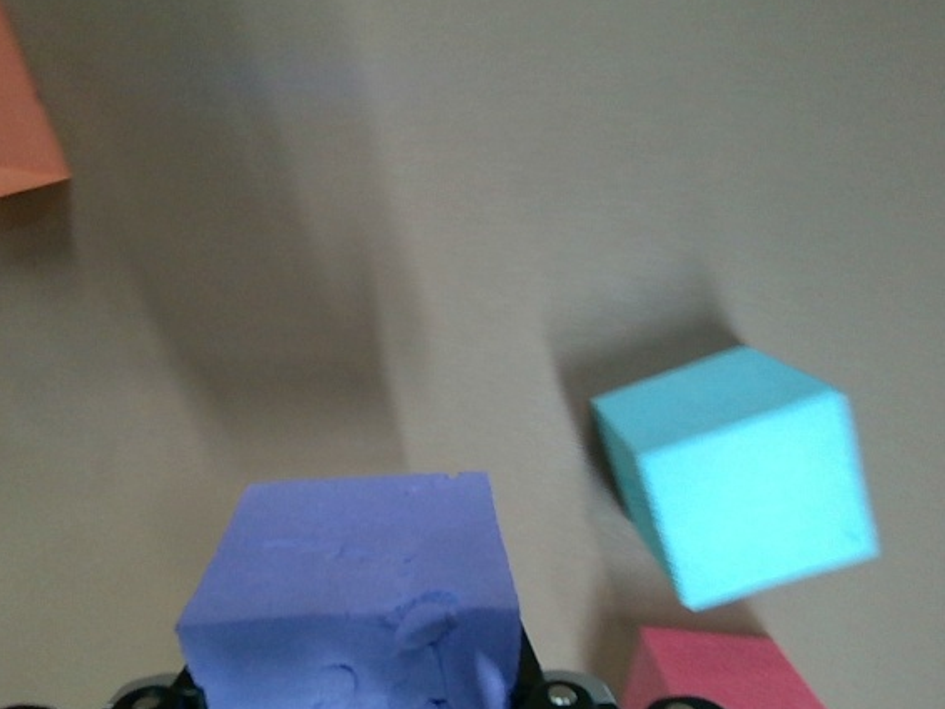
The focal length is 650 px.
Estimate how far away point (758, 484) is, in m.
0.195
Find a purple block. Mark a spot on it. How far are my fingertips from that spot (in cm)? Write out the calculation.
Where the fingertips would meet: at (372, 629), depth ~ 16.4 cm
Purple block: at (349, 629), depth ~ 11.2 cm
Ahead = object depth - fingertip depth = 11.2 - 16.4 = -5.2 cm
Right of the fingertips ~ 0.0 cm
Down from the fingertips ~ -1.9 cm
Straight-line distance = sqrt(ahead**2 + right**2 + down**2) = sqrt((-5.2)**2 + 0.0**2 + (-1.9)**2) = 5.5 cm
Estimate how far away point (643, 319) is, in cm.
24.1
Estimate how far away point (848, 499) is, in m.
0.196
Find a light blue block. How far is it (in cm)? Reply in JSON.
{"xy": [732, 449], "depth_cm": 19.2}
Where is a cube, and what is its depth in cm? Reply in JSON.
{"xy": [742, 674], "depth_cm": 25.9}
